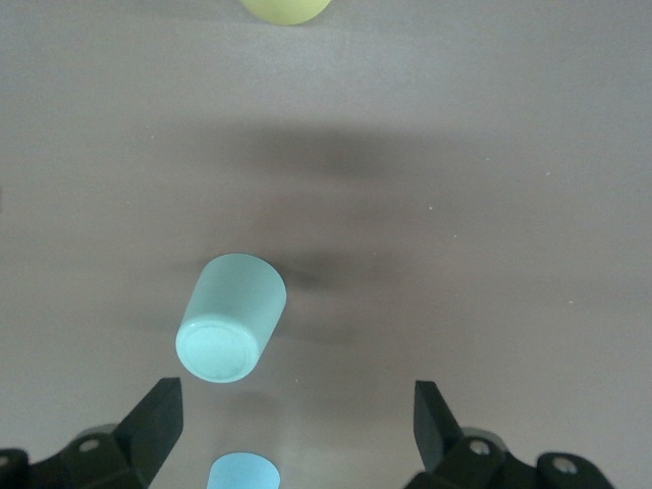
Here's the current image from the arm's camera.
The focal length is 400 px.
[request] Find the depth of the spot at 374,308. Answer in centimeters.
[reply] That's 34.3 centimeters.
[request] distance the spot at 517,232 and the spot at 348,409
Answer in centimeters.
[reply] My estimate is 22.7 centimeters.
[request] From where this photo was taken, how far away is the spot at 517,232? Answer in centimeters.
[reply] Somewhere near 31.6 centimeters.
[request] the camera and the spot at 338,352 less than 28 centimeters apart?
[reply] no
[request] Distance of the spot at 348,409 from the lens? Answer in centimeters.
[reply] That's 38.7 centimeters.
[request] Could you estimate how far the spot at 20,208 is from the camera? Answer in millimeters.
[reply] 312 millimeters.
